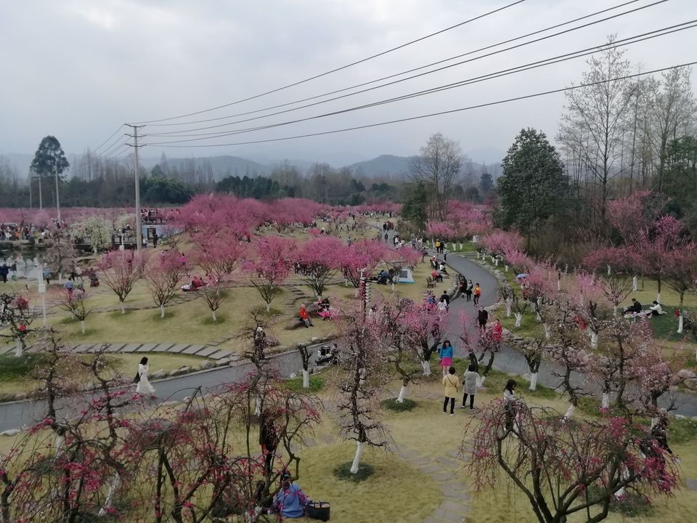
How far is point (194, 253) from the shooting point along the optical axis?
3272 cm

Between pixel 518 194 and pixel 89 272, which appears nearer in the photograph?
pixel 89 272

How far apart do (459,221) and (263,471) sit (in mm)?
51953

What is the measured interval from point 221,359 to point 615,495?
42.0 feet

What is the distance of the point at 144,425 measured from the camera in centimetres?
693

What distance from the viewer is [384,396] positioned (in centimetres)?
1423

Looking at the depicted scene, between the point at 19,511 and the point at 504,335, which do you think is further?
the point at 504,335

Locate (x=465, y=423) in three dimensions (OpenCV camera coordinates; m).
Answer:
(2.75, 3.80, 12.15)

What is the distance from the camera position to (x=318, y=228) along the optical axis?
57438 mm

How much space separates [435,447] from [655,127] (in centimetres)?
3763

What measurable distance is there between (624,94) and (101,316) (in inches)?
1268

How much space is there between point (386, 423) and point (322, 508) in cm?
433

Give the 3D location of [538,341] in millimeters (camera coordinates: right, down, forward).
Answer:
(5572, 2355, 15227)

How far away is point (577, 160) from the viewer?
4041 centimetres

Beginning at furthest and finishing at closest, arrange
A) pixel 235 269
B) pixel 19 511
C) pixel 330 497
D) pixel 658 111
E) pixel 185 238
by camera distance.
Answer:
pixel 185 238 > pixel 658 111 > pixel 235 269 > pixel 330 497 > pixel 19 511

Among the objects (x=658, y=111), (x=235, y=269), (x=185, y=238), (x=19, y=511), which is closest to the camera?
(x=19, y=511)

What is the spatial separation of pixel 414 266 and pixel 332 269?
223 inches

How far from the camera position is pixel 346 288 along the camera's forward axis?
1144 inches

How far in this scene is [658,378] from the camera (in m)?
10.3

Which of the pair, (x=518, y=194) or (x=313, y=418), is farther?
(x=518, y=194)

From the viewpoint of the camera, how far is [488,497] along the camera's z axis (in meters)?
8.99

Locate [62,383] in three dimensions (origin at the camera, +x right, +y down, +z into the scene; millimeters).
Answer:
(-5614, 2404, 10195)

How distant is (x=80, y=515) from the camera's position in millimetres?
5699
